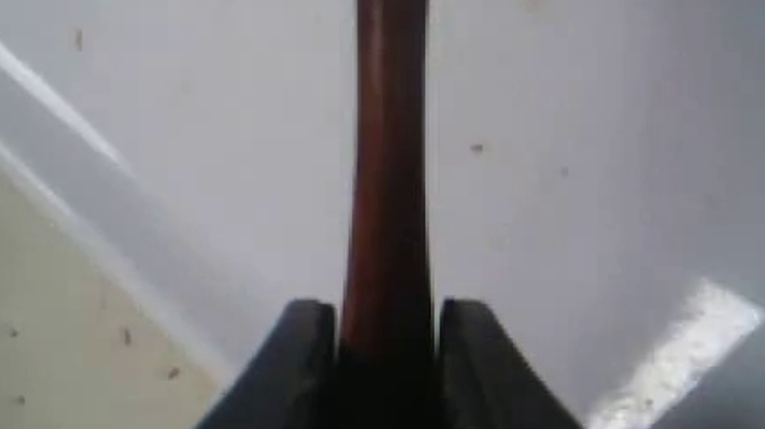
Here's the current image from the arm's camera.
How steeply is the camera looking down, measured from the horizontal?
roughly 56°
